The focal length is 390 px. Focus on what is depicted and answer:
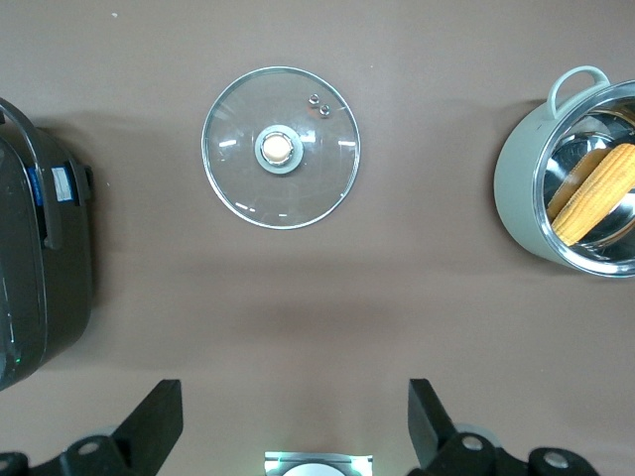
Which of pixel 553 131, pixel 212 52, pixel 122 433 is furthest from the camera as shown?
pixel 212 52

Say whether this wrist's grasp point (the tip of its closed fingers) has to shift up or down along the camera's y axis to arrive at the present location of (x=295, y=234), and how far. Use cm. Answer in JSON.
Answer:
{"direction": "up", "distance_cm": 7.5}

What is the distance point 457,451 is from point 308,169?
51.8 cm

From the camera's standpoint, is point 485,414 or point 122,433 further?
point 485,414

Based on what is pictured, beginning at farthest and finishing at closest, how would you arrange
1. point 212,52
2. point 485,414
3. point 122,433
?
1. point 485,414
2. point 212,52
3. point 122,433

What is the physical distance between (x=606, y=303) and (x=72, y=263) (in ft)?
2.704

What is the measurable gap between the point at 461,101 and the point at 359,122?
0.506 ft

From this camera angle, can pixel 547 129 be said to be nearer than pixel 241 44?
Yes

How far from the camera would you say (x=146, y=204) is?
60.1 cm

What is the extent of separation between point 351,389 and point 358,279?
0.195 metres

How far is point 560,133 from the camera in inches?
17.87

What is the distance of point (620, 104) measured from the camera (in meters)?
0.476

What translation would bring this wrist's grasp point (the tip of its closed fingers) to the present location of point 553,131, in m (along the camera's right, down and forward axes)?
(0.285, -0.194, 0.287)

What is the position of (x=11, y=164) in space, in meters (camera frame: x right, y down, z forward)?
(-0.363, -0.092, 0.448)

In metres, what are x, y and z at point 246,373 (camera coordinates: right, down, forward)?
(-0.126, 0.223, 0.652)

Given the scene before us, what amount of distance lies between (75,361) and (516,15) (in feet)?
2.899

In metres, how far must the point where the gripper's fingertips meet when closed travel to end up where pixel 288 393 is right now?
0.534

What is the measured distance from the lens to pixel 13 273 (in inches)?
17.70

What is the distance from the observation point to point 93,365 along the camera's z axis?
653mm

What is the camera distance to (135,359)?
650 mm

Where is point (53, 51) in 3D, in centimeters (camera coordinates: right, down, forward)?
(-39.2, -28.0, 55.9)

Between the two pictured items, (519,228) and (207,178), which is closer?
(519,228)

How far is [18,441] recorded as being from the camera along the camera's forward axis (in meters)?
0.681

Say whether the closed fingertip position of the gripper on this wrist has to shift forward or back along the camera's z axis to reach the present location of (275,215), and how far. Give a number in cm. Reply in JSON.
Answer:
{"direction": "forward", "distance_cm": 43.8}

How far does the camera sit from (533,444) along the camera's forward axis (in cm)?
67.3

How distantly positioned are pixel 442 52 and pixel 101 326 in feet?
2.268

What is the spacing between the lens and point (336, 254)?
61.3cm
